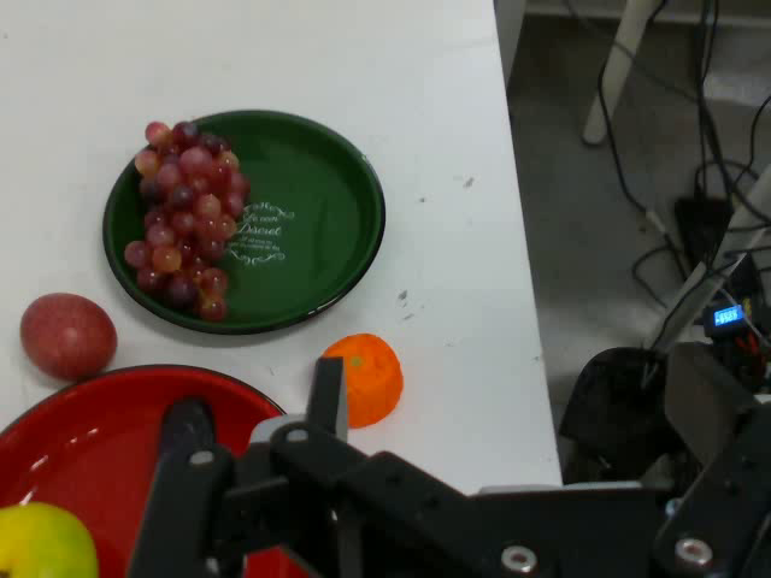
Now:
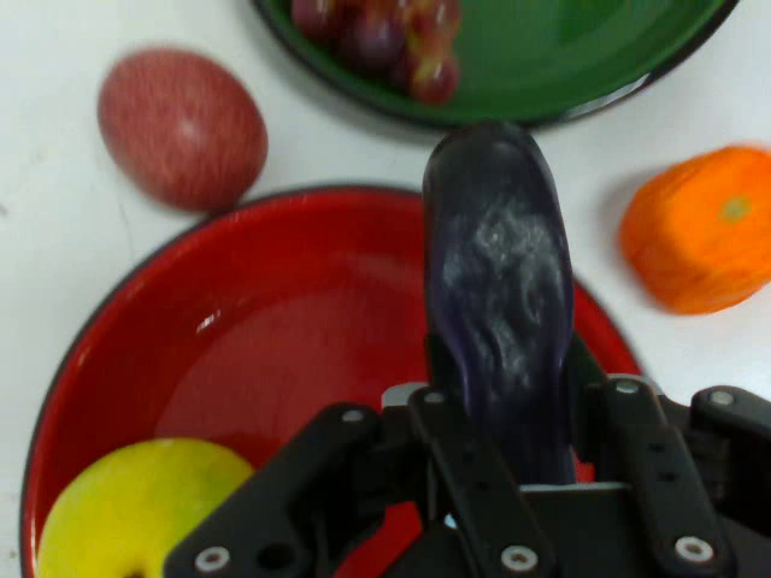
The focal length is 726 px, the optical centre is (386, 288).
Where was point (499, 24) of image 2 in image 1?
[256, 287]
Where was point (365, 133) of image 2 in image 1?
[177, 342]
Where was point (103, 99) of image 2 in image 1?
[25, 319]
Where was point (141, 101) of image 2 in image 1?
[47, 318]
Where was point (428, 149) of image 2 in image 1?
[213, 350]
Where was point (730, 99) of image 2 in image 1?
[376, 321]
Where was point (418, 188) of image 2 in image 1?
[207, 371]
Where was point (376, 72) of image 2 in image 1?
[181, 307]
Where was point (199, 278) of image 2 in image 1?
[68, 422]
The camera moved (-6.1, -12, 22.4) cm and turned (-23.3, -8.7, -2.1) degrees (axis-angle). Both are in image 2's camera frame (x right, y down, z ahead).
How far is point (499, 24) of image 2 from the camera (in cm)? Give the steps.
In image 1: (256, 287)
Lens distortion: small
Without the rotation = (256, 287) rotated by (23.3, 8.7, 2.1) degrees = (368, -27)
Disparity in x = 368 - 499 = -131 px
Pixels from centre = 368 - 386 = -18 px
Depth = (focal length · move right - pixels from centre · move ahead) / disparity = (726 · (-6.1) - (-18) · 22.4) / (-131) = (-4428.6 - (-403.2)) / (-131) = -4025.4 / (-131) = 30.7 cm
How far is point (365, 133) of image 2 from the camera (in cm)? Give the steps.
In image 1: (177, 342)
Lens distortion: small
Without the rotation = (177, 342) rotated by (23.3, 8.7, 2.1) degrees = (289, 34)
Disparity in y = 34 - 133 = -99 px
Pixels from centre = 34 - 288 = -254 px
Depth = (focal length · move down - pixels from centre · move ahead) / disparity = (726 · (-12) - (-254) · 22.4) / (-99) = (-8712 - (-5689.6)) / (-99) = -3022.4 / (-99) = 30.5 cm
